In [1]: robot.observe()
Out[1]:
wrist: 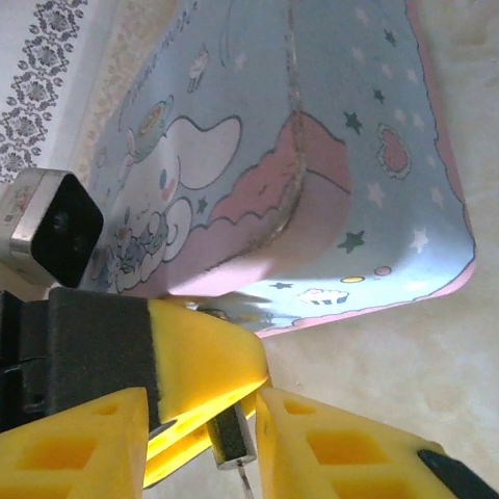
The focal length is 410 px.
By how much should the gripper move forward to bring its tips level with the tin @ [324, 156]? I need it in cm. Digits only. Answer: 2.2
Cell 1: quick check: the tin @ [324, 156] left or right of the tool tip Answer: right
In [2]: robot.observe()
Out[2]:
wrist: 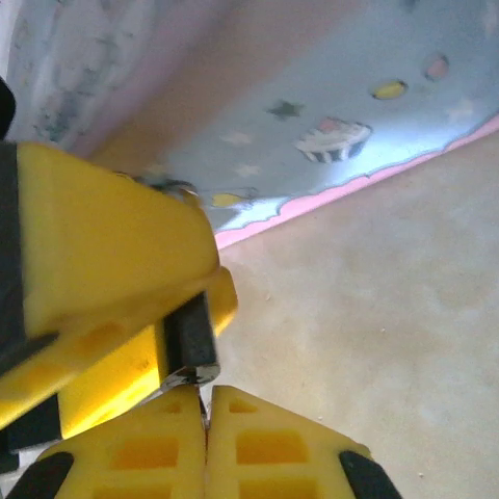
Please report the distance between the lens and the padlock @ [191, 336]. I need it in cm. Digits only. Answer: 8.1
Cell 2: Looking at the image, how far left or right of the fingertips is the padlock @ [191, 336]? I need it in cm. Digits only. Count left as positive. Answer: 0.3
